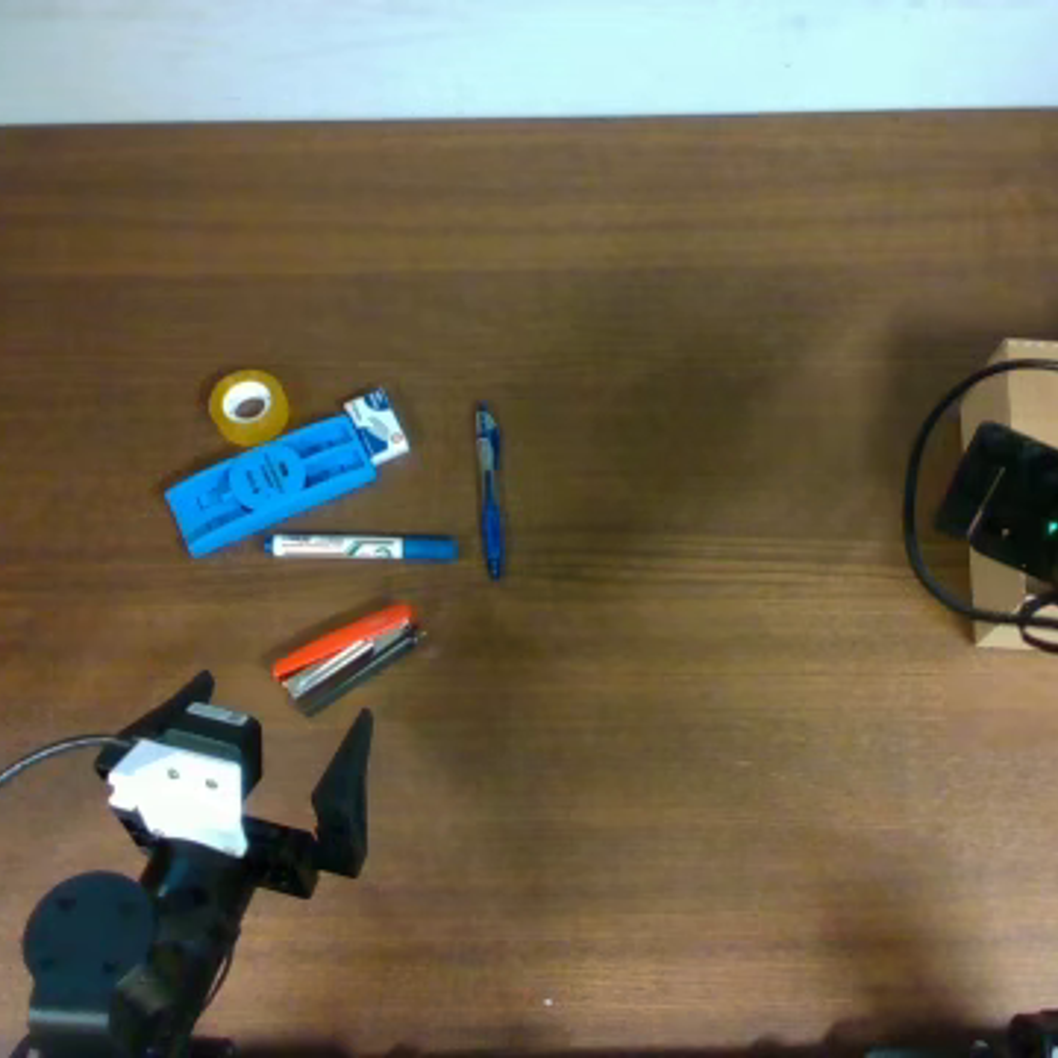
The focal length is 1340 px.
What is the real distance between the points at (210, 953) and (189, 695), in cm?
15.4
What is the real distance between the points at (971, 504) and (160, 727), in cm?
46.2
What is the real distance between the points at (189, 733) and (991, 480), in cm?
47.4
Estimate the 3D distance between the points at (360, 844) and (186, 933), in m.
0.103
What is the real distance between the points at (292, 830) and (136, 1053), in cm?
12.9
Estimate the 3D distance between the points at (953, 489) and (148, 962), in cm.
47.3
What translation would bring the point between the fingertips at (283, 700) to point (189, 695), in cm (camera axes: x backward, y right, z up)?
1.2, -5.1, 0.5
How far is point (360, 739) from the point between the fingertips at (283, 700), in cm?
5.7
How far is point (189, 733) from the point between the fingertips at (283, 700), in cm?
5.7
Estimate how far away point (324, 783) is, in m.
0.704
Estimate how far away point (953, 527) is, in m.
0.748
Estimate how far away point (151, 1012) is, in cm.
61.6
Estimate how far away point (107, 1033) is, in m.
0.570
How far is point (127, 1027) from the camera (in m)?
0.592
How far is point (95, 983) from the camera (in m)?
0.573
